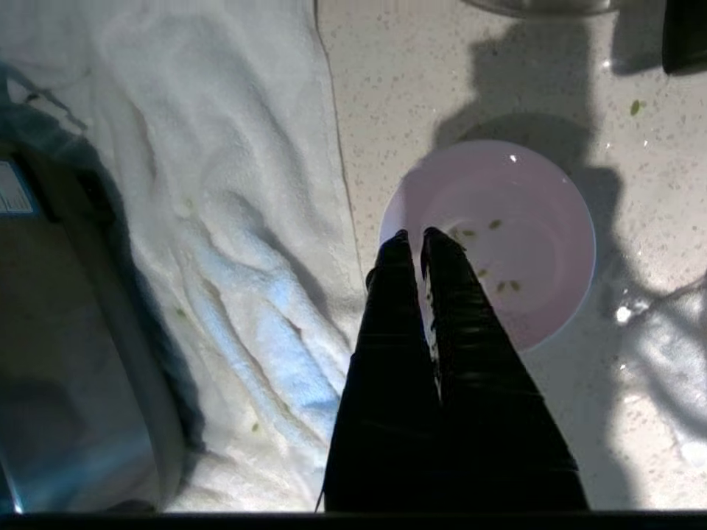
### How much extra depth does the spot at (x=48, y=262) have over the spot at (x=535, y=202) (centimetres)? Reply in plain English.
The spot at (x=48, y=262) is 8.3 cm farther back.

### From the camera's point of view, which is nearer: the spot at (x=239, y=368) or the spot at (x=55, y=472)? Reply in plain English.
I'd say the spot at (x=55, y=472).

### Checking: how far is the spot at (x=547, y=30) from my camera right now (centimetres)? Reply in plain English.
That's 26.0 cm.

